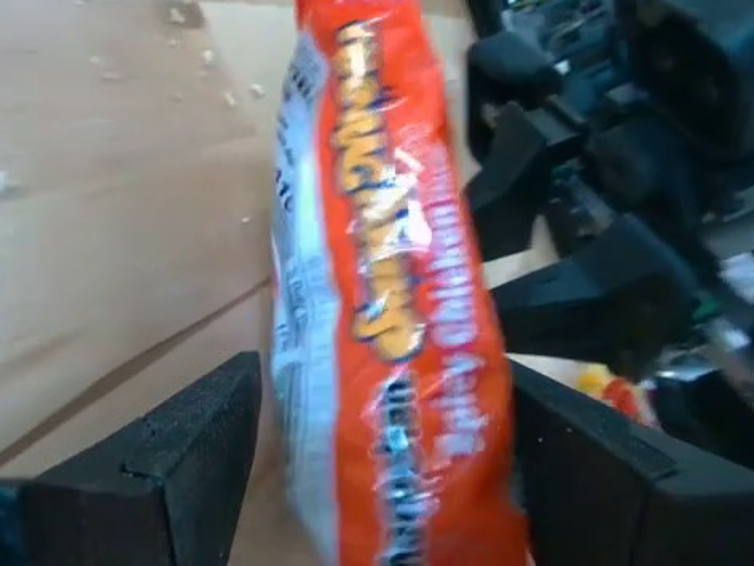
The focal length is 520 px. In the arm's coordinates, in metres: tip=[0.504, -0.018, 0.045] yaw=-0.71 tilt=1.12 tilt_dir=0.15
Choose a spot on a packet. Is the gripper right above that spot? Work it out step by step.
Packet: at (391, 295)
Going straight down, the gripper lands at: (225, 398)
Offset right in the picture ≈ -0.022 m (measured parallel to the ground, though from here the point appears right of the landing spot)
Offset up in the picture ≈ 0.006 m
Picture right, in the arm's axes = (cos(yaw), sin(yaw)) = (cos(-0.71), sin(-0.71)) = (0.758, -0.652)
Picture up, in the arm's axes = (-sin(yaw), cos(yaw)) = (0.652, 0.758)
Move = offset right × picture right + offset up × picture up = -0.022 × (0.758, -0.652) + 0.006 × (0.652, 0.758) = (-0.013, 0.019) m
New position = tip + move = (0.504, -0.018) + (-0.013, 0.019) = (0.491, 0.001) m
Length of the move = √((-0.013)² + 0.019²) = 0.023 m
Lined up (within 0.02 m)? 0.023 ≥ 0.02, so no
